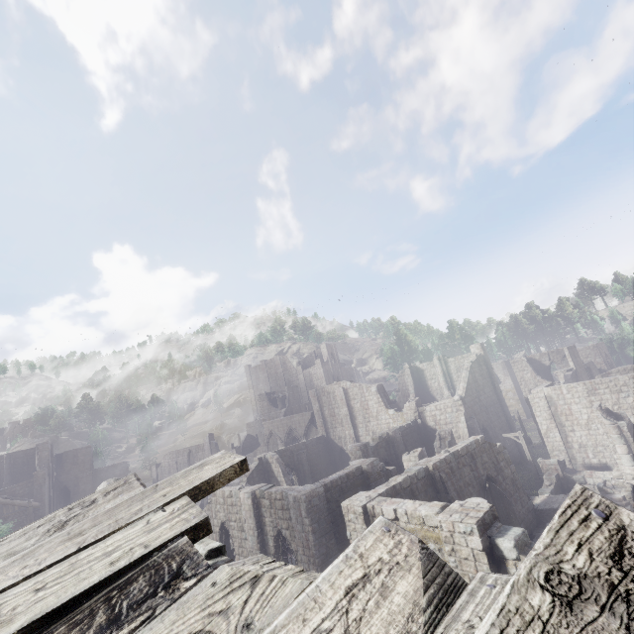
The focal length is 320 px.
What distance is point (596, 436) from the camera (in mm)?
24609

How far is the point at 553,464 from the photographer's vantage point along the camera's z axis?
77.3ft

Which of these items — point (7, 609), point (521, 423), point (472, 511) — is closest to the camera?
point (7, 609)

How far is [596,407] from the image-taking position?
2167cm

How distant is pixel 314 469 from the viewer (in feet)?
128

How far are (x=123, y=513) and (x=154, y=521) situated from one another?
18.6 inches

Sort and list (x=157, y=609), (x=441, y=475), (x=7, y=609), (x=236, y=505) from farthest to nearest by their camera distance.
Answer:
(x=236, y=505)
(x=441, y=475)
(x=7, y=609)
(x=157, y=609)

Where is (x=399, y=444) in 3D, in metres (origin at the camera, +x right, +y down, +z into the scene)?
(7.50, 11.54, 28.75)

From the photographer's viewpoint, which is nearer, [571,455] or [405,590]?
[405,590]

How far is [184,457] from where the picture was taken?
2244 inches

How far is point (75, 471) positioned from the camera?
57.9 metres

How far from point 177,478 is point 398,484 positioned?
13354 mm

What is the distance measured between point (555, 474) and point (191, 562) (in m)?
29.5

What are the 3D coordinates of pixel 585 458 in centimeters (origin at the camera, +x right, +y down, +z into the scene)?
(2129, 1117, 2509)

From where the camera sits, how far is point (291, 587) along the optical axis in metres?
1.62

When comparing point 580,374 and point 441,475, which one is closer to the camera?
point 441,475

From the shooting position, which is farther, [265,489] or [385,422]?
[385,422]

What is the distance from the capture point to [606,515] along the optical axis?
107cm

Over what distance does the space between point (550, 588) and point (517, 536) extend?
1030 centimetres

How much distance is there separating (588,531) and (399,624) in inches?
35.0

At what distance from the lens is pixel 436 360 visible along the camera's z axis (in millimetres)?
40625

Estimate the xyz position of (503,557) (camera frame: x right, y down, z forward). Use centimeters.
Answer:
(505, 650, 858)

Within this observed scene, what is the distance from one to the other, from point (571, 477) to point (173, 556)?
30166 mm
